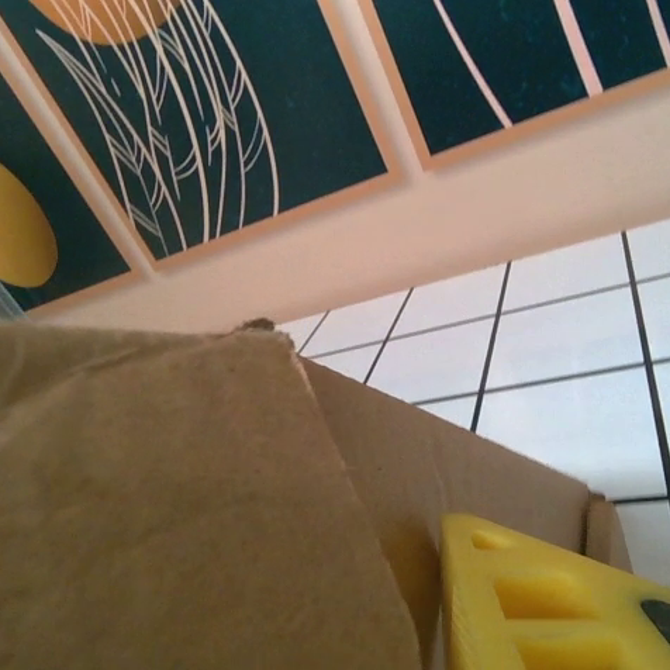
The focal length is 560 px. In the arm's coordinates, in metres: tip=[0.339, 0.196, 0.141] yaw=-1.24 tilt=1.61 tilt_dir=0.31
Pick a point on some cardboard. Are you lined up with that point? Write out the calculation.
Cardboard: at (165, 503)
Where the gripper would land if it went straight down: (400, 548)
Offset right in the picture ≈ -0.007 m
Offset up in the picture ≈ -0.030 m, ignoring height (the point only appears above the landing spot because of the viewpoint)
Picture right, in the arm's axes = (cos(yaw), sin(yaw)) = (cos(-1.24), sin(-1.24)) = (0.325, -0.946)
Picture up, in the arm's axes = (-sin(yaw), cos(yaw)) = (0.946, 0.325)
Move = offset right · picture right + offset up · picture up = -0.007 · (0.325, -0.946) + (-0.030) · (0.946, 0.325) = (-0.031, -0.003) m
Target = tip + move = (0.339, 0.196) + (-0.031, -0.003) = (0.308, 0.193) m
Length of the move = √((-0.031)² + (-0.003)²) = 0.031 m
Lined up (within 0.02 m)? 0.031 ≥ 0.02, so no
